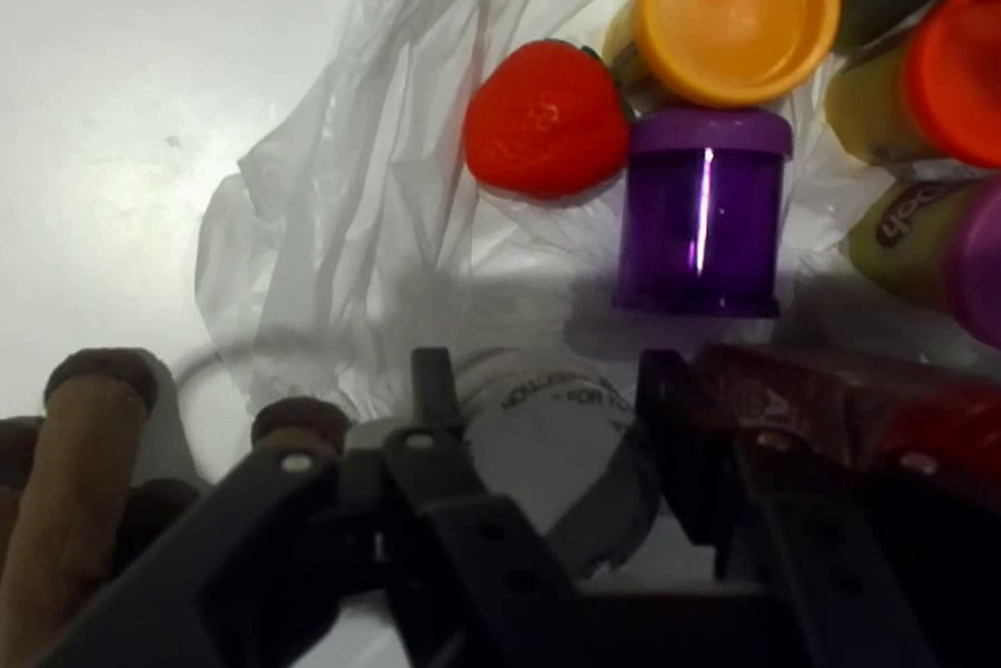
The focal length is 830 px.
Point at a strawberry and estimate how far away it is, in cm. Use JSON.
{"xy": [544, 121], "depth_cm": 22.3}
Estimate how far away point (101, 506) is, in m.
0.214
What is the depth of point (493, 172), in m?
0.229
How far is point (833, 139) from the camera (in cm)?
26.5
